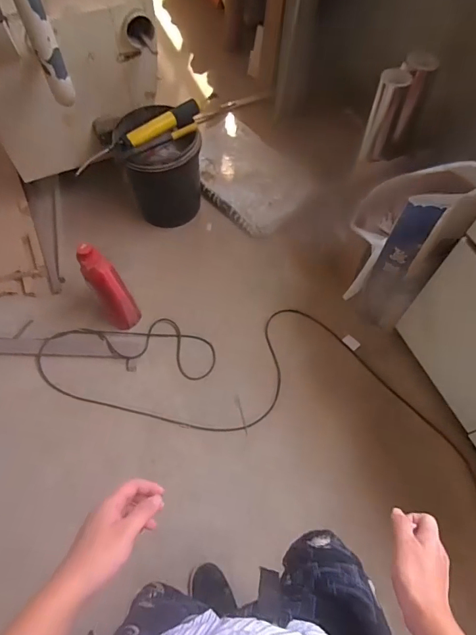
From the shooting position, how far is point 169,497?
1.249 meters

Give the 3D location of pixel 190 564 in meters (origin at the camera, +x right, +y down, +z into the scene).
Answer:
(-0.141, 0.731, 1.199)

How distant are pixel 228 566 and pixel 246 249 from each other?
1.161 meters

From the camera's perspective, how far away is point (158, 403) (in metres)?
1.407

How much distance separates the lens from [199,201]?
5.970 ft

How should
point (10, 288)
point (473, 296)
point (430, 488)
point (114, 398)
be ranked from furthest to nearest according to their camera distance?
point (10, 288) > point (114, 398) > point (430, 488) > point (473, 296)

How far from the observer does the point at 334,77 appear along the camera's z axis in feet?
6.851

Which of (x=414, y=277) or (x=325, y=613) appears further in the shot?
(x=414, y=277)

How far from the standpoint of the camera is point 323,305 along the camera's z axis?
1570 millimetres

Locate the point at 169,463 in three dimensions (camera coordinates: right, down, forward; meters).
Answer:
(-0.216, 0.465, 1.287)

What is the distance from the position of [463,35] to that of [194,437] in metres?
1.605

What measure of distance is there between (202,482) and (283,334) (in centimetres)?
57.9

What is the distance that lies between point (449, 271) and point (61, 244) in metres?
1.468

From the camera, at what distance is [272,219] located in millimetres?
1852

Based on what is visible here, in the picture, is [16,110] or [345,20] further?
[345,20]

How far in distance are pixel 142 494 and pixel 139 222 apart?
4.674 ft

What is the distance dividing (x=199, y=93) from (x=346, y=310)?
1501 mm

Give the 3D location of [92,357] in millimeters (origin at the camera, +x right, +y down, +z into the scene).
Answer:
(-531, 147, 1475)

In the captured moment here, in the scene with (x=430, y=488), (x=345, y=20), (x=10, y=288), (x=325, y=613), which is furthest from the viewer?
(x=345, y=20)

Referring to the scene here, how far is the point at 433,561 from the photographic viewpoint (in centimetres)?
45.3

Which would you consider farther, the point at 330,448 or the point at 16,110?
the point at 16,110

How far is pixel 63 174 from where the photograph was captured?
180.1cm

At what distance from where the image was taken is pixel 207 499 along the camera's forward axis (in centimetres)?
127.5
